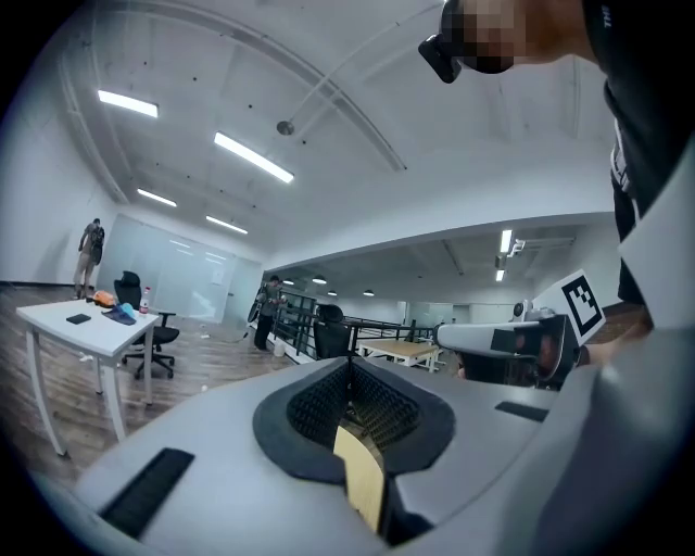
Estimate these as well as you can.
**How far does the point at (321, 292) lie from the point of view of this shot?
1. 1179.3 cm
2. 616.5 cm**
2. 616.5 cm

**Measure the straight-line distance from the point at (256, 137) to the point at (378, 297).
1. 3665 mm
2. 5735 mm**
2. 5735 mm

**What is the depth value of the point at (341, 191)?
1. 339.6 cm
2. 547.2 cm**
1. 339.6 cm

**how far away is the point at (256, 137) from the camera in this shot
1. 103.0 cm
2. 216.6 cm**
2. 216.6 cm

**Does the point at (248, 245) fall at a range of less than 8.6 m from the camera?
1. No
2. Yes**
2. Yes

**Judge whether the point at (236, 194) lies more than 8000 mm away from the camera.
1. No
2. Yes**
1. No

